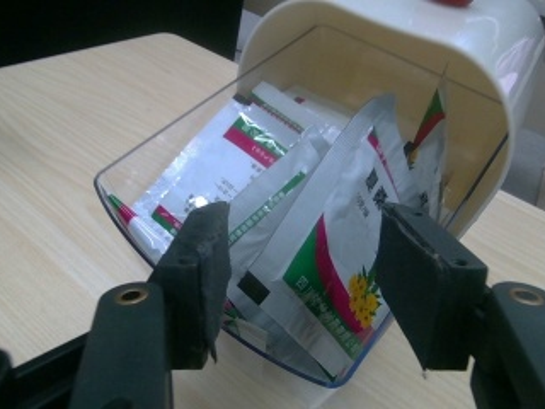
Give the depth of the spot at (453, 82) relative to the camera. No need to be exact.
0.18 metres.
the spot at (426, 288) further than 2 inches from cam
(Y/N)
Y.
